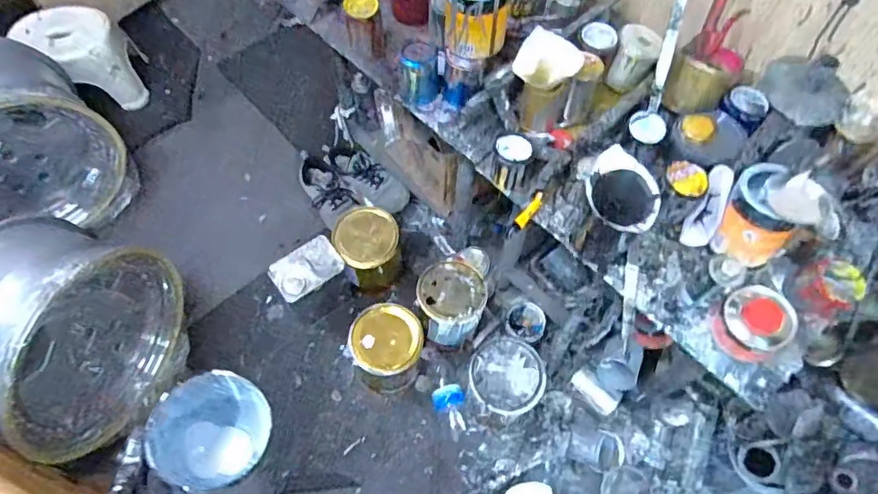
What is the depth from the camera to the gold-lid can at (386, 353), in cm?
126.0
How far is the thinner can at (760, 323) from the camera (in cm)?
81.4
